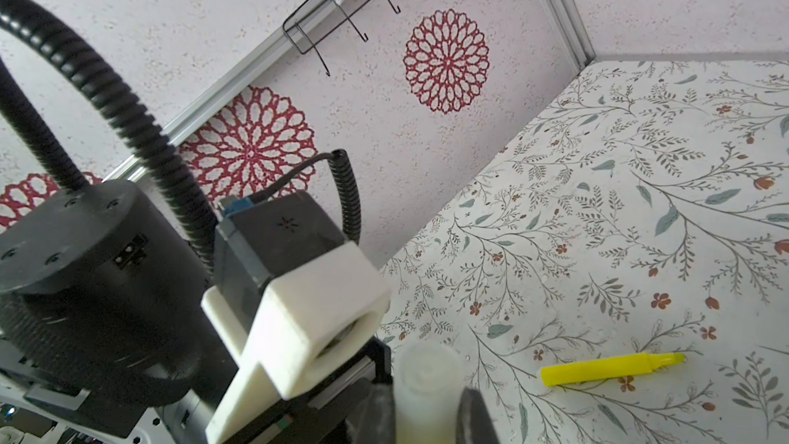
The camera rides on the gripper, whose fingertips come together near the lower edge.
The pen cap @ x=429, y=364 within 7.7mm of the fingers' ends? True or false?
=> False.
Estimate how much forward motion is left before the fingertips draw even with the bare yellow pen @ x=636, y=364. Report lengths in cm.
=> 17.4cm.
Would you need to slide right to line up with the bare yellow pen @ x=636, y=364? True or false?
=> True.
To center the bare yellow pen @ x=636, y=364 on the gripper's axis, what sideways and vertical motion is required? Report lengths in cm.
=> 17.5cm right, 18.2cm down.
